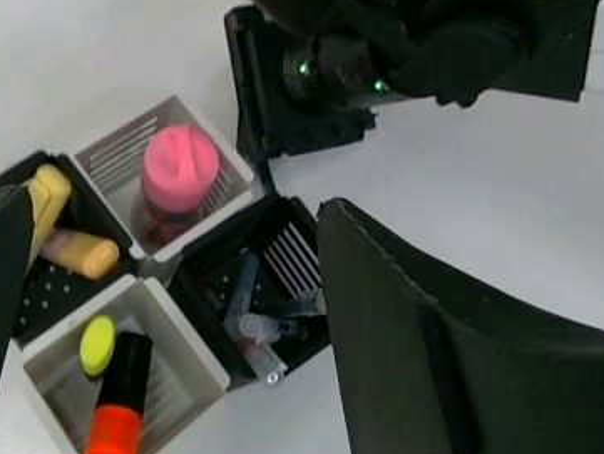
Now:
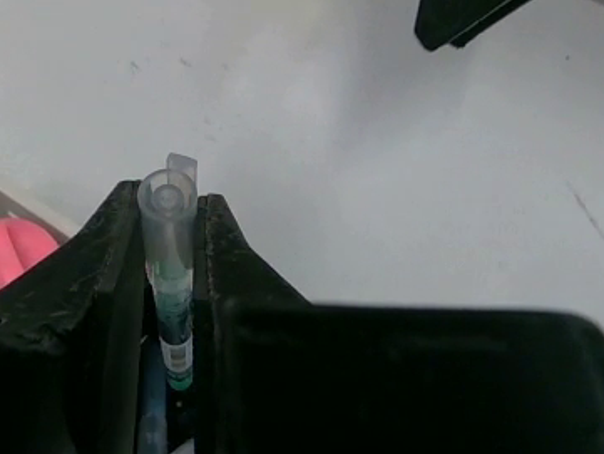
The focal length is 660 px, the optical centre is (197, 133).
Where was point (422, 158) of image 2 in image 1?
[514, 189]
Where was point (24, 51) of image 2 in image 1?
[216, 2]
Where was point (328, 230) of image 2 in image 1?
[413, 219]
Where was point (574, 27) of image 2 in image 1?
out of view
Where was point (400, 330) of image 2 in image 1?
on the gripper
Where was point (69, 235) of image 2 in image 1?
[224, 152]
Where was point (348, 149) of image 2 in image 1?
[453, 162]
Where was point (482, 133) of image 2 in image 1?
[577, 186]
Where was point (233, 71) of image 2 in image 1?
hidden
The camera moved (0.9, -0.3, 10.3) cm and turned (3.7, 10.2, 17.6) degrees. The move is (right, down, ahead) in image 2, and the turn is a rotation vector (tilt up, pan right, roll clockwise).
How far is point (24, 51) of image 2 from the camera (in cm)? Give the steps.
Match in image 1: (216, 2)
Lens distortion: small
Corrected for the turn = (216, 2) rotated by (-3.7, -10.2, -17.6) degrees = (66, 62)
Disparity in x = 66 - 24 = 42 px
Pixels from centre = 66 - 197 = -131 px
Depth = (focal length · move right - pixels from centre · move ahead) / disparity = (660 · 0.9 - (-131) · 10.3) / 42 = (594 - (-1349.3)) / 42 = 1943.3 / 42 = 46.3 cm
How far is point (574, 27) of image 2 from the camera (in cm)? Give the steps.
Match in image 1: out of view, so can't triangulate
Depth by eye ≈ 55.9 cm
